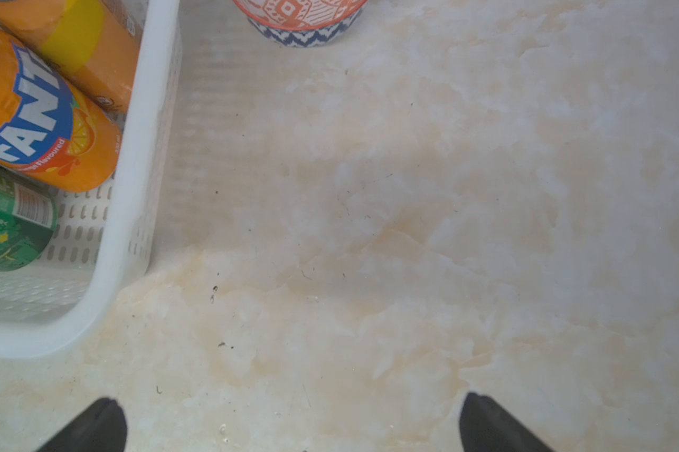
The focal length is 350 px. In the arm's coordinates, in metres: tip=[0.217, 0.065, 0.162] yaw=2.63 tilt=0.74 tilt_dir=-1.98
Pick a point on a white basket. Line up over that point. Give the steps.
White basket: pixel (3, 322)
Spot straight below the gripper: (316, 341)
Error right in the image ~ -0.138 m
Error up in the image ~ 0.014 m
Image right, in the arm's axes = (cos(yaw), sin(yaw)) = (cos(2.63), sin(2.63)) = (-0.872, 0.490)
Image up, in the arm's axes = (-sin(yaw), cos(yaw)) = (-0.490, -0.872)
Move = error right * image right + error up * image up = -0.138 * (-0.872, 0.490) + 0.014 * (-0.490, -0.872) = (0.113, -0.080) m
New position = tip + move = (0.217, 0.065) + (0.113, -0.080) = (0.330, -0.015) m
Length of the move = sqrt(0.113**2 + (-0.080)**2) = 0.138 m
Lined up to begin with (within 0.02 m)? 0.138 >= 0.02, so no
